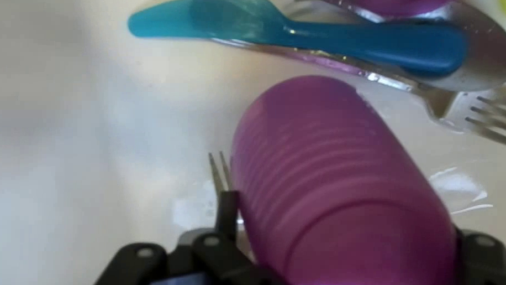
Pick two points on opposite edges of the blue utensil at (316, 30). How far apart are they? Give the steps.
Physical span ≈ 16.2 cm
Opposite edges: (147, 9), (466, 50)
Span in pixels = sqrt((466 - 147)^2 + (50 - 9)^2) = 322 px
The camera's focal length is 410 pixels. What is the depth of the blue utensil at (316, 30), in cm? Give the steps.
Distance from the camera = focal length * physical span / span in pixels = 410 * 16.2 / 322 = 20.6 cm
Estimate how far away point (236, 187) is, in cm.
16.7
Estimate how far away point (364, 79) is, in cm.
21.7
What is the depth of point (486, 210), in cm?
25.1
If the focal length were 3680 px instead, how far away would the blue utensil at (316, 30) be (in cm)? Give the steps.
Distance from the camera = focal length * physical span / span in pixels = 3680 * 16.2 / 322 = 185.1 cm
